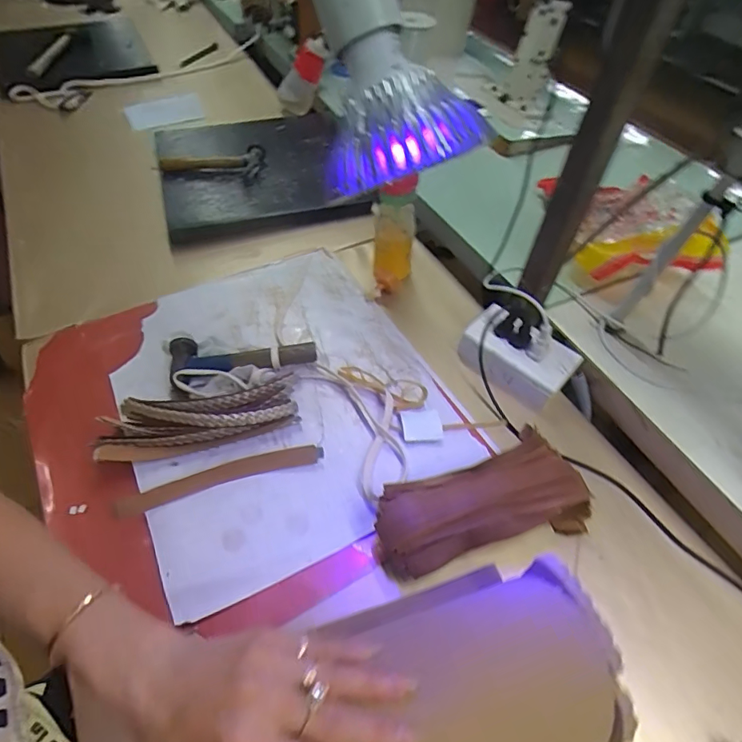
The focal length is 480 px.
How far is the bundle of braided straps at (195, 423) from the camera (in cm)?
48.6
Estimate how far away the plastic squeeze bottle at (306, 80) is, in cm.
92.1
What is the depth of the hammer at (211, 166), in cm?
77.3
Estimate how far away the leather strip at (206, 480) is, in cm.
45.3
